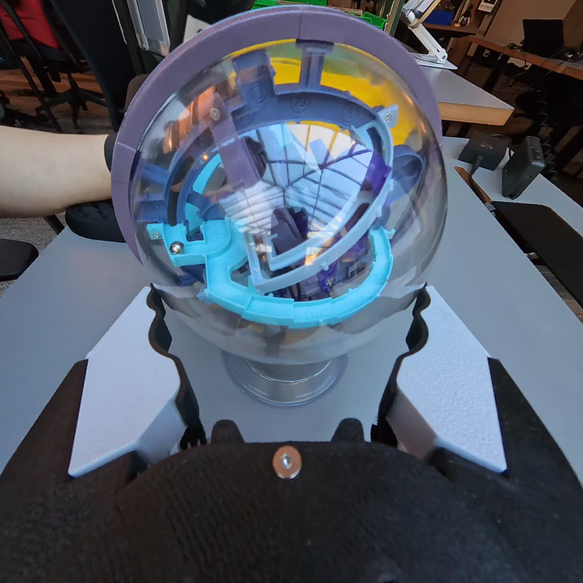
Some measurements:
Check if pixel <485, 203> is closer to camera than pixel <253, 369>.
A. No B. Yes
A

Which is nearer to us in this shot, pixel <251, 231> or pixel <317, 357>?
A. pixel <317, 357> B. pixel <251, 231>
B

Pixel <390, 270> is how far from the camera?
A. 43 millimetres B. 63 millimetres C. 93 millimetres
C

which one closer to camera, pixel <131, 45> or pixel <3, 89>?
A. pixel <131, 45> B. pixel <3, 89>
A

